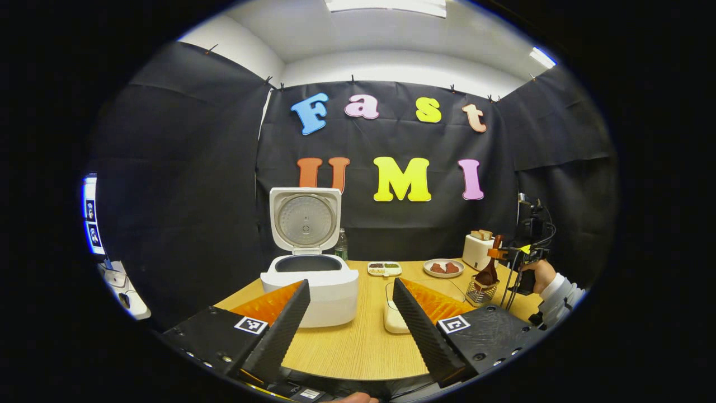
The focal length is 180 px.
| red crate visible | 0 |
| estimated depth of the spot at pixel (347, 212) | 40.4 inches |
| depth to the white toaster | 26.8 inches |
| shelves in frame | 0 |
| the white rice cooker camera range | 12.8 inches |
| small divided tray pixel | (384, 268) |
